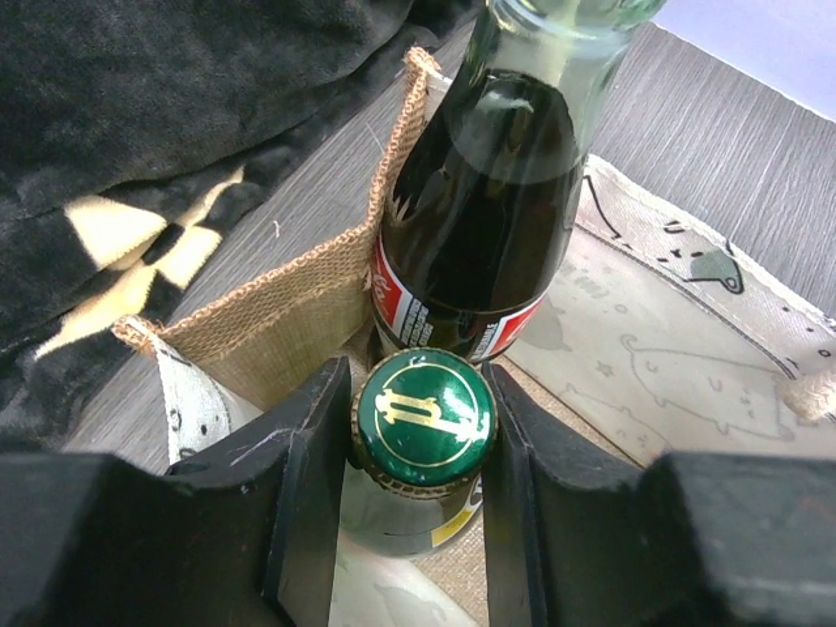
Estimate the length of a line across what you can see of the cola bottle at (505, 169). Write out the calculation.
True size ~ 3.9 cm
Edges: (420, 135), (578, 198)
Apparent size = sqrt((578 - 420)**2 + (198 - 135)**2) = 170 px
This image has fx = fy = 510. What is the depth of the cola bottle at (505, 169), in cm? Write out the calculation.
Distance from the camera = focal length * true size / apparent size = 510 * 3.9 / 170 = 11.7 cm
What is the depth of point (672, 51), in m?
0.40
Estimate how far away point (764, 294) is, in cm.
14.7
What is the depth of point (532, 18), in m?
0.08
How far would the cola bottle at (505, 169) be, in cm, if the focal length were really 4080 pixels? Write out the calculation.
Distance from the camera = focal length * true size / apparent size = 4080 * 3.9 / 170 = 93.6 cm
